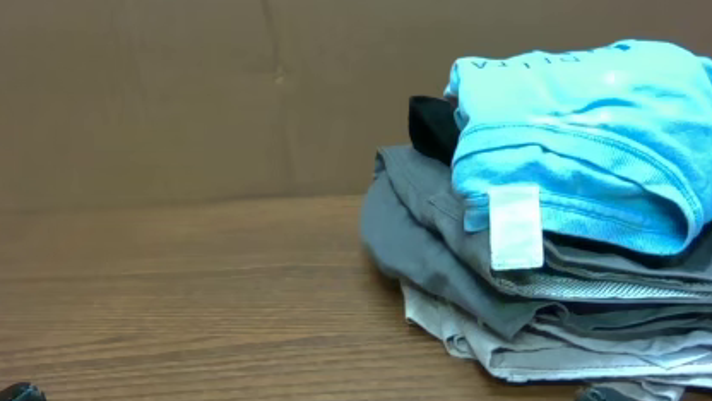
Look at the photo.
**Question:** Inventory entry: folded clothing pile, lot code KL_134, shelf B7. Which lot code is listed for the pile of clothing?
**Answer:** The lot code listed for the pile of clothing is KL_134.

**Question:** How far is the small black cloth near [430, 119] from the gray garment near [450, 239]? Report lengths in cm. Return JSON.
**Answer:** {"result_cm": 13.5}

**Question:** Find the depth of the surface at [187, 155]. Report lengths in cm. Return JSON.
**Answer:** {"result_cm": 62.7}

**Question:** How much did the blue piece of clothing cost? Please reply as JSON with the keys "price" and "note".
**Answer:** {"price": null, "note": "The price can't be told from the photo."}

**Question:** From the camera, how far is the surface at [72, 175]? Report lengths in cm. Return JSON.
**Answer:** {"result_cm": 64.1}

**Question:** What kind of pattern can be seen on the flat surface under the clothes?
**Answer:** Brown wood grain

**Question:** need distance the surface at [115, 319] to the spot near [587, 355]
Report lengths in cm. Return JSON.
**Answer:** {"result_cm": 35.0}

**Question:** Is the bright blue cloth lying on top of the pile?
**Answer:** Yes, the bright blue cloth is on top of the pile.

